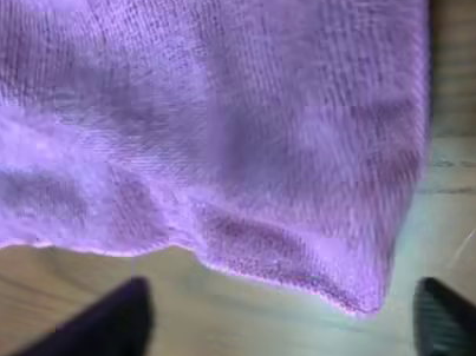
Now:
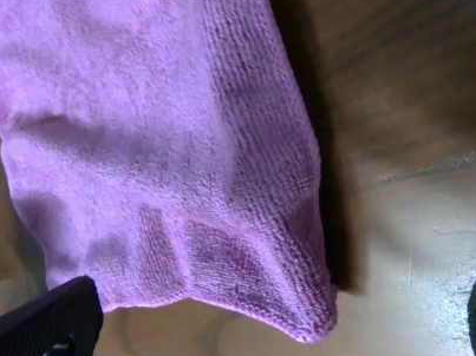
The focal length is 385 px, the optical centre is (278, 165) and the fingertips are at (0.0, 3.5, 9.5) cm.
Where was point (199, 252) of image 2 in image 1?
[221, 223]
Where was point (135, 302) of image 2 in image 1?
[96, 249]
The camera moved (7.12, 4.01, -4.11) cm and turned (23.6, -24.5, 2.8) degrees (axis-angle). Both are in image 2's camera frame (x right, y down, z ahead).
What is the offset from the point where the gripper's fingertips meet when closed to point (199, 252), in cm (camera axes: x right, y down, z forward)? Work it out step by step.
Match in image 1: (221, 223)
Lens distortion: small
Corrected for the turn = (221, 223) rotated by (-23.6, 24.5, -2.8) degrees = (405, 414)
Disparity in x = 405 − 199 = 206 px
Pixels from centre = 405 − 278 = 127 px
Depth = (focal length × move right − pixels from centre × move ahead) ÷ disparity = (385 × 7.12 − 127 × (-4.11)) ÷ 206 = (2741.2 − (-521.97)) ÷ 206 = 3263.17 ÷ 206 = 15.8 cm
Right of the camera = (x − centre x) × depth ÷ focal length = (199 − 278) × 15.8 ÷ 385 = -3.2 cm
Down from the camera = (y − centre y) × depth ÷ focal length = (252 − 165) × 15.8 ÷ 385 = 3.6 cm
From the fingertips = (right, down, depth) − fingertips = (-3.2, 3.6, 15.8) − (0.0, 3.5, 9.5) = (-3.2, 0.1, 6.3) cm
If I closed now, would that point be between the fingertips? no
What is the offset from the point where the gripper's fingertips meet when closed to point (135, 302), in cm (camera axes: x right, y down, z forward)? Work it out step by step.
Match in image 1: (96, 249)
Lens distortion: small
Corrected for the turn = (96, 249) rotated by (-23.6, 24.5, -2.8) degrees = (267, 431)
Disparity in x = 267 − 135 = 132 px
Pixels from centre = 267 − 278 = -11 px
Depth = (focal length × move right − pixels from centre × move ahead) ÷ disparity = (385 × 7.12 − (-11) × (-4.11)) ÷ 132 = (2741.2 − 45.21) ÷ 132 = 2695.99 ÷ 132 = 20.4 cm
Right of the camera = (x − centre x) × depth ÷ focal length = (135 − 278) × 20.4 ÷ 385 = -7.6 cm
Down from the camera = (y − centre y) × depth ÷ focal length = (302 − 165) × 20.4 ÷ 385 = 7.3 cm
From the fingertips = (right, down, depth) − fingertips = (-7.6, 7.3, 20.4) − (0.0, 3.5, 9.5) = (-7.6, 3.8, 10.9) cm
If I closed now, would that point be between the fingertips? no
